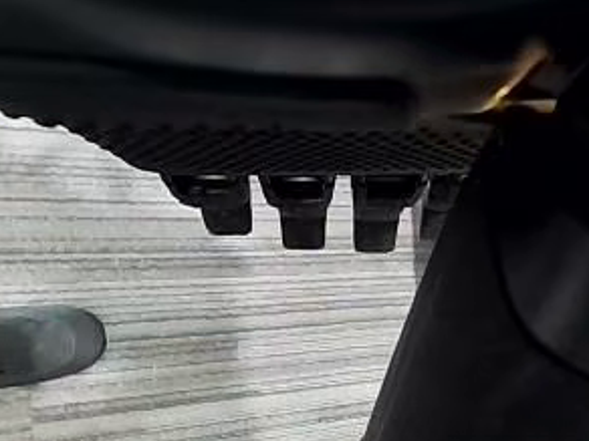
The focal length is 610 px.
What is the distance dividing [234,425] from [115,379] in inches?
4.89

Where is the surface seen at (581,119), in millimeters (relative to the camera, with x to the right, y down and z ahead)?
(32, -11, 66)

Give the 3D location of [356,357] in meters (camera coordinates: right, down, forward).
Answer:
(0.070, 0.151, 0.659)

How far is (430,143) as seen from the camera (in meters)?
0.085

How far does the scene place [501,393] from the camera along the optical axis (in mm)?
77

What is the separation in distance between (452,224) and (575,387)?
0.087ft

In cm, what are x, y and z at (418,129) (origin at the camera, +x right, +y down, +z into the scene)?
(1.6, -1.1, 7.8)

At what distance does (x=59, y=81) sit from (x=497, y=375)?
0.202ft

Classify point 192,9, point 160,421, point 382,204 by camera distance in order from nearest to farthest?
point 192,9 → point 382,204 → point 160,421

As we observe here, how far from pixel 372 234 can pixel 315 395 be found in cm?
50.2

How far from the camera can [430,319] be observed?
8.5 cm

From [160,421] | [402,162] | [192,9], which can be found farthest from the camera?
[160,421]

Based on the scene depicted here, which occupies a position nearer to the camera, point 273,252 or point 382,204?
point 382,204

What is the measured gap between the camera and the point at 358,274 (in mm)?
670

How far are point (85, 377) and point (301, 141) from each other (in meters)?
0.531

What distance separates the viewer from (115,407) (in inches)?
22.35

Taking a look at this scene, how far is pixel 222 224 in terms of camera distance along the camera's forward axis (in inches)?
7.05

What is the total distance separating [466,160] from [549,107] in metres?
0.020

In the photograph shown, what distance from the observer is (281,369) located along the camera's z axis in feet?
2.057

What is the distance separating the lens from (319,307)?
65.0 centimetres

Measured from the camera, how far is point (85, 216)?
1.901 ft

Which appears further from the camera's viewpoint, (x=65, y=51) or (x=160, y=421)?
(x=160, y=421)

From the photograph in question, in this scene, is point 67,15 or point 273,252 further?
point 273,252
